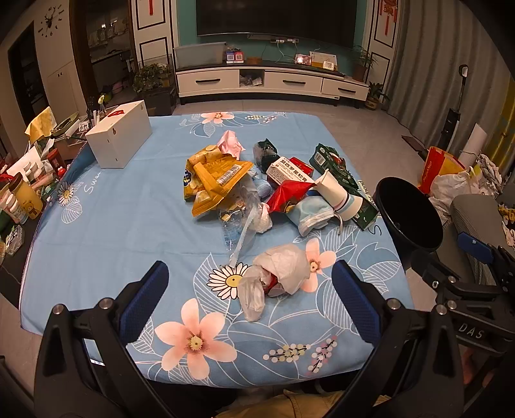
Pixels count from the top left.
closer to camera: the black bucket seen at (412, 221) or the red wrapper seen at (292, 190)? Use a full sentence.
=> Looking at the black bucket seen at (412, 221) and the red wrapper seen at (292, 190), what sits nearer the lens is the red wrapper.
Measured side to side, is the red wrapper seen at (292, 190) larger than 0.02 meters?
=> Yes
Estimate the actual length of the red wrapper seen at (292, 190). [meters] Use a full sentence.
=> The estimated length of the red wrapper seen at (292, 190) is 0.065 meters.
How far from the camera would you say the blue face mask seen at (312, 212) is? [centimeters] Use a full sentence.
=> The z-distance from the camera to the blue face mask seen at (312, 212) is 29.8 centimeters.
